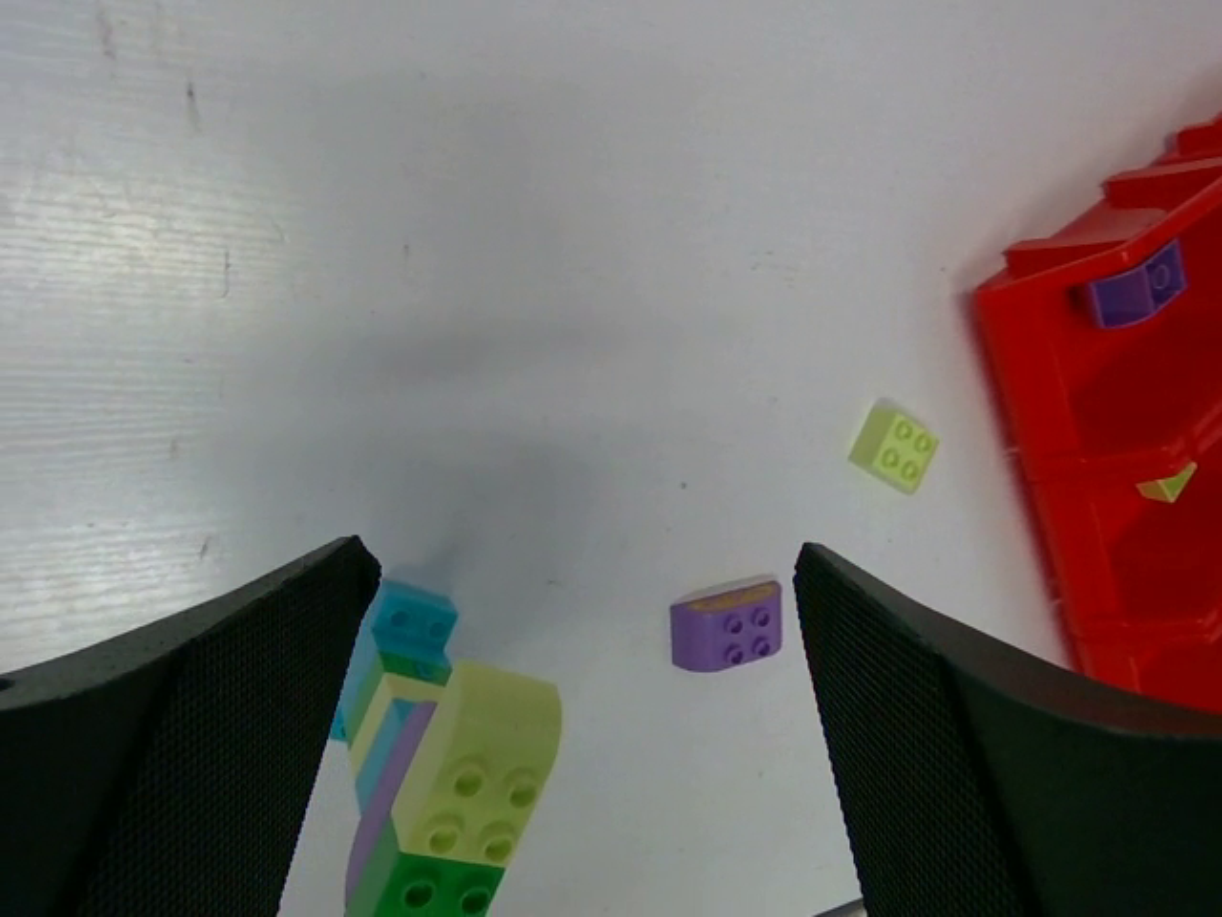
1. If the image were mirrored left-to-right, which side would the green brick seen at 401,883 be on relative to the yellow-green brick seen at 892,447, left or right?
right
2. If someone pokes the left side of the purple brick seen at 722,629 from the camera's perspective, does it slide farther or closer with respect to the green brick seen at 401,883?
farther
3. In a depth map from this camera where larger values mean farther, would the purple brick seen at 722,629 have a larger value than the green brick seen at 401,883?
yes
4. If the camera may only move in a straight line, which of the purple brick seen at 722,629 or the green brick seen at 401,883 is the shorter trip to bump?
the green brick
